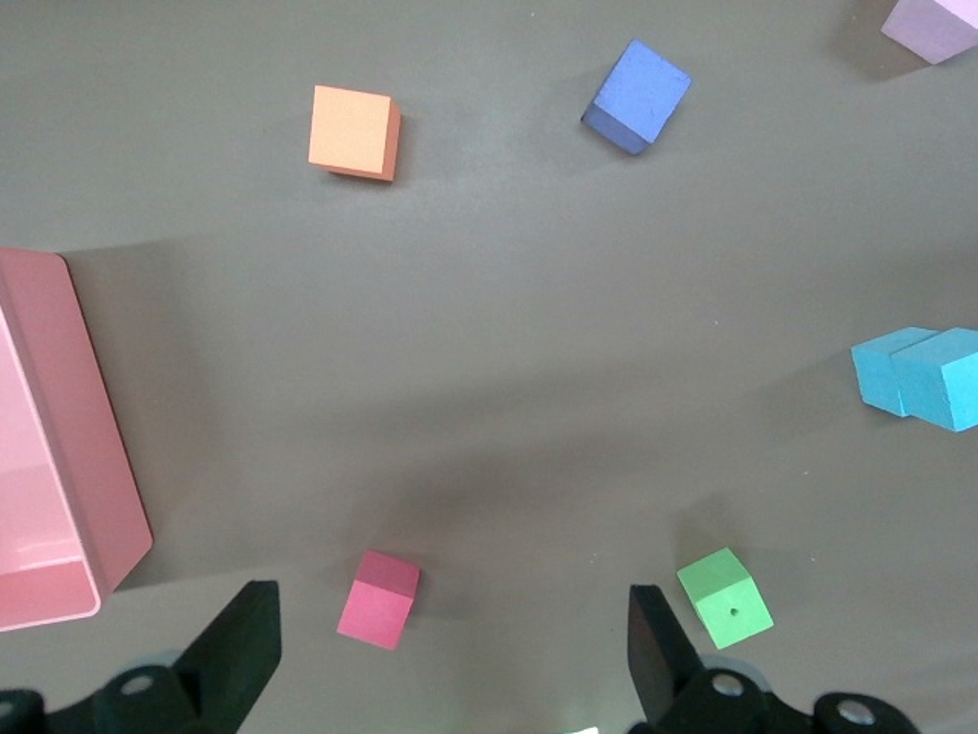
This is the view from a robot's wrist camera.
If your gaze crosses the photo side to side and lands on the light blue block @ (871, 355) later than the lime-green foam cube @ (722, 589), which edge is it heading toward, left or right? right
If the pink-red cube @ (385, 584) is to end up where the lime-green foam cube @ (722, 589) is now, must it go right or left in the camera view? right
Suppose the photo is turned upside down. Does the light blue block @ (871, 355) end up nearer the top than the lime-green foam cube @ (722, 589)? no
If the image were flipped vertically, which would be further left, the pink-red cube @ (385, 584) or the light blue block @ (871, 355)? the pink-red cube
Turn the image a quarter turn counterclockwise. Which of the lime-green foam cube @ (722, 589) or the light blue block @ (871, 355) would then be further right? the lime-green foam cube
